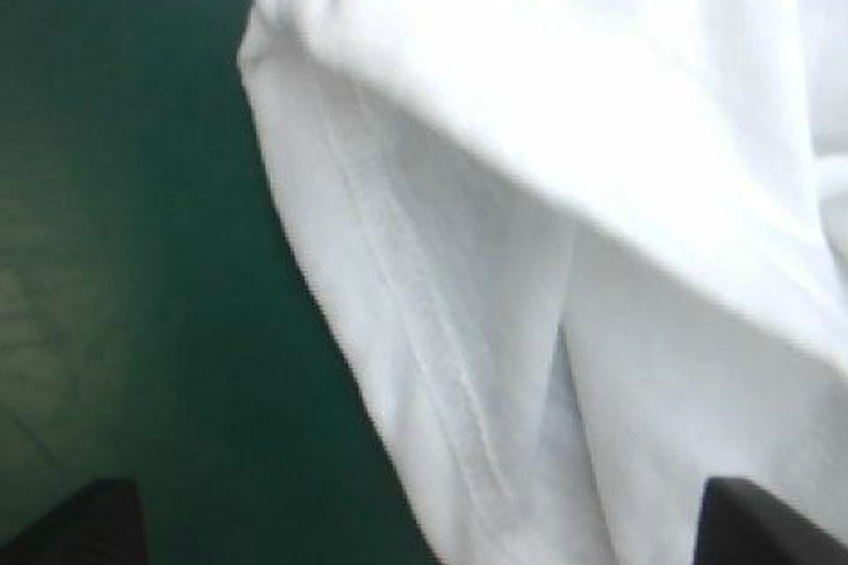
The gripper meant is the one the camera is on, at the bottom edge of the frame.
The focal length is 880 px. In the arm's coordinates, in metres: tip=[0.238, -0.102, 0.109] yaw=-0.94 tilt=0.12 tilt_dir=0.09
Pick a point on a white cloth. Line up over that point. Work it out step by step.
White cloth: at (635, 194)
Going straight down, the gripper lands at: (417, 450)
Offset right in the picture ≈ 0.034 m
Offset up in the picture ≈ 0.042 m
Picture right, in the arm's axes = (cos(yaw), sin(yaw)) = (cos(-0.94), sin(-0.94)) = (0.590, -0.808)
Picture up, in the arm's axes = (-sin(yaw), cos(yaw)) = (0.808, 0.590)
Move = offset right × picture right + offset up × picture up = 0.034 × (0.590, -0.808) + 0.042 × (0.808, 0.590) = (0.054, -0.003) m
Goal = tip + move = (0.238, -0.102) + (0.054, -0.003) = (0.292, -0.105) m
Length of the move = √(0.054² + (-0.003)²) = 0.054 m
Lined up before the move (within 0.02 m)? 0.054 ≥ 0.02, so no
